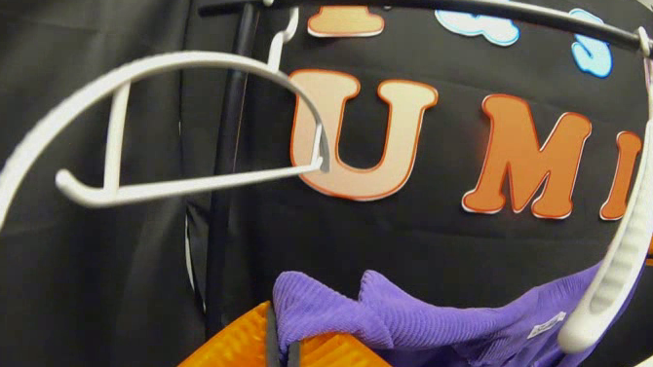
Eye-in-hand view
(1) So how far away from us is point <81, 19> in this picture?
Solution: Around 0.357 metres.
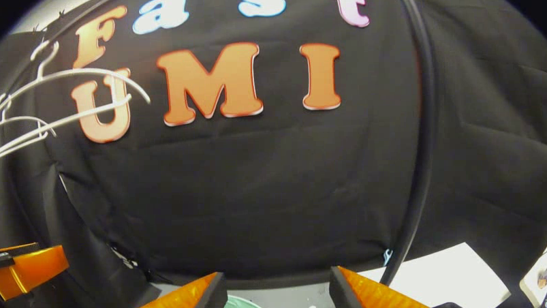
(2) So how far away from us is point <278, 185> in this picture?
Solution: Around 0.946 metres.
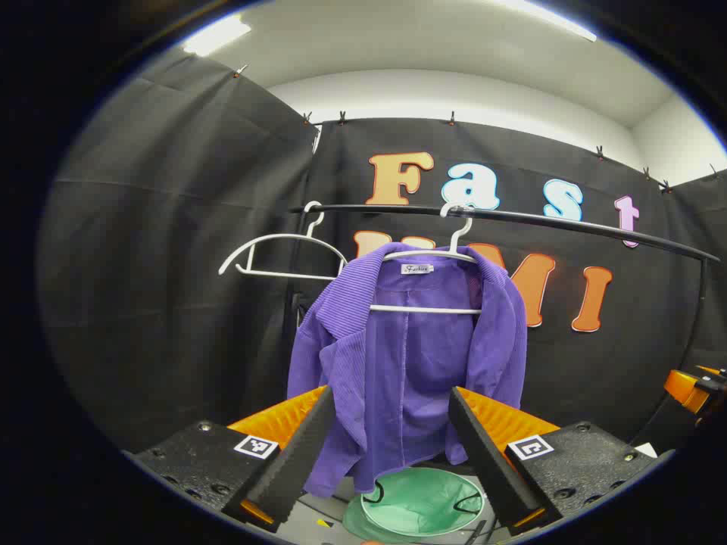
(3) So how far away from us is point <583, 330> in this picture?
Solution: Around 0.680 metres.
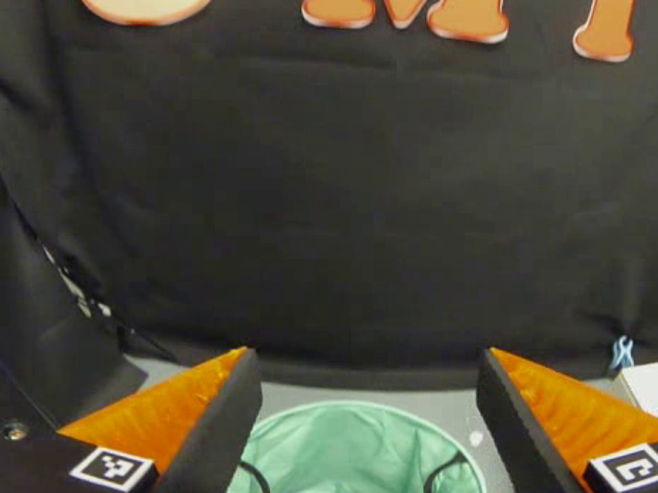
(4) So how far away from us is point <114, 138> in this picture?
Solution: Around 0.838 metres.
